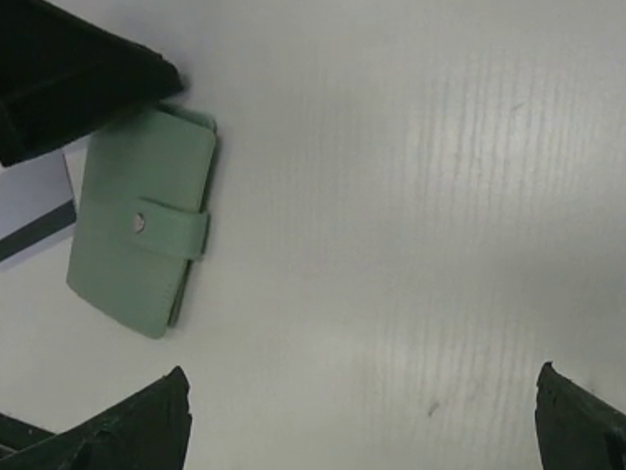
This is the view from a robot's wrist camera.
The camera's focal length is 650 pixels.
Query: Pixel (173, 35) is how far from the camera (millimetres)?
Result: 328 millimetres
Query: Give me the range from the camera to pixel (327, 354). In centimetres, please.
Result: 27.6 centimetres
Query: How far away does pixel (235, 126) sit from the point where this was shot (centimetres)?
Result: 30.5 centimetres
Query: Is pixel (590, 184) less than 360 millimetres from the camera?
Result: yes
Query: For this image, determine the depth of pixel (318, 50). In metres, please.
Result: 0.279 metres
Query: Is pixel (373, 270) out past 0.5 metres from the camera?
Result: no
